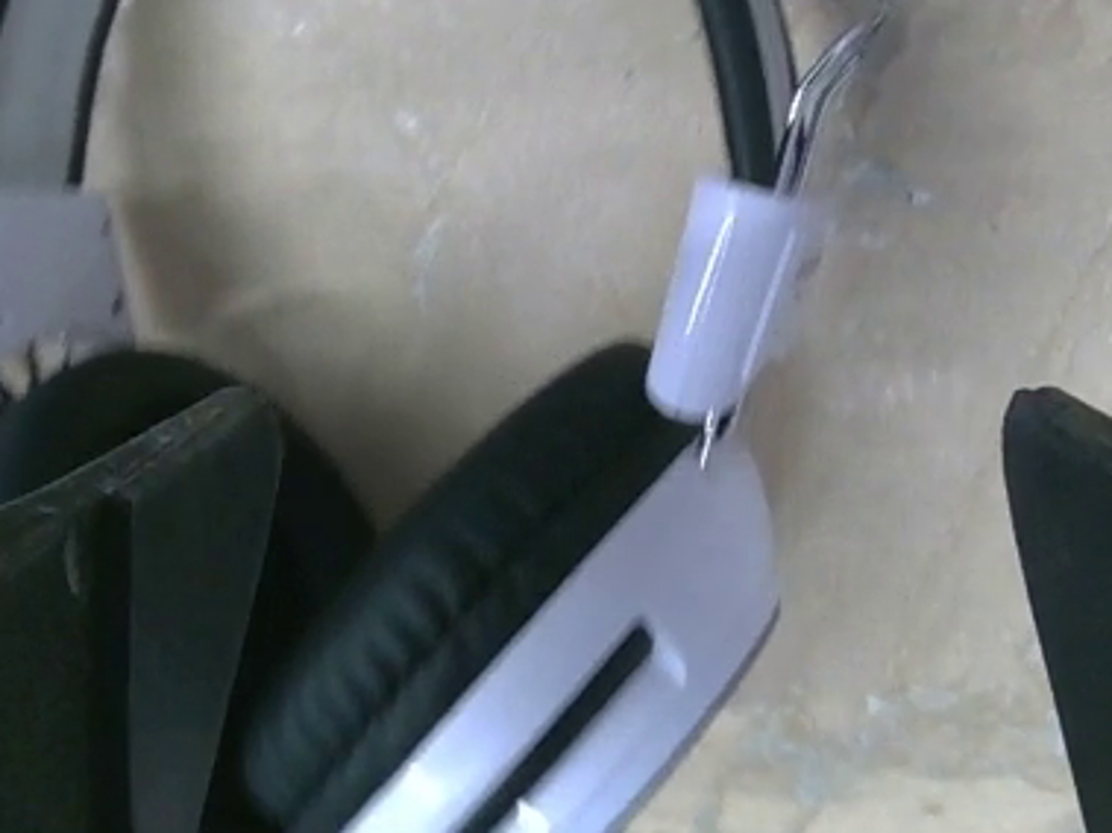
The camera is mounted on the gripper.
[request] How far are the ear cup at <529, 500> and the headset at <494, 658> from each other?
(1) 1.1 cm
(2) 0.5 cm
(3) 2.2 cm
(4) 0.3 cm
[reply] 3
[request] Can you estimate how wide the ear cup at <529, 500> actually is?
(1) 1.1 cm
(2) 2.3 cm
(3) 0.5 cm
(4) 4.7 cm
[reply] 2
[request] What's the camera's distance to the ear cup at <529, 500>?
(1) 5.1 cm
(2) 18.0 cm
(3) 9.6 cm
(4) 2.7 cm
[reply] 2
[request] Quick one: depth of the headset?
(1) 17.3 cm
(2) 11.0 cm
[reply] 1
